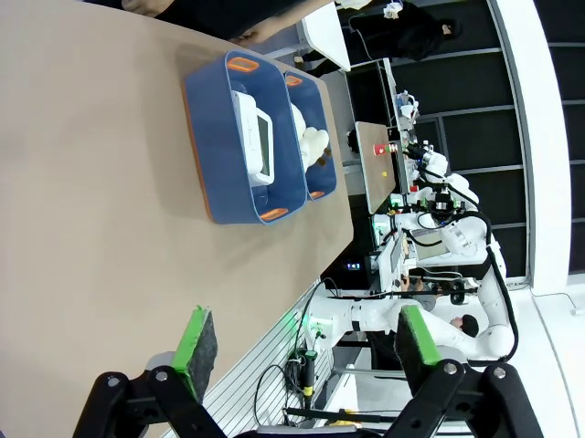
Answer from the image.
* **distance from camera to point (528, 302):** 3.4 metres
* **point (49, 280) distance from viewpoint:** 0.3 metres
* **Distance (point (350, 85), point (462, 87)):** 1.5 metres
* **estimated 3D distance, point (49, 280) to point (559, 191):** 4.6 metres
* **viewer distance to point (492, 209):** 3.8 metres
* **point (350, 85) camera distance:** 4.3 metres
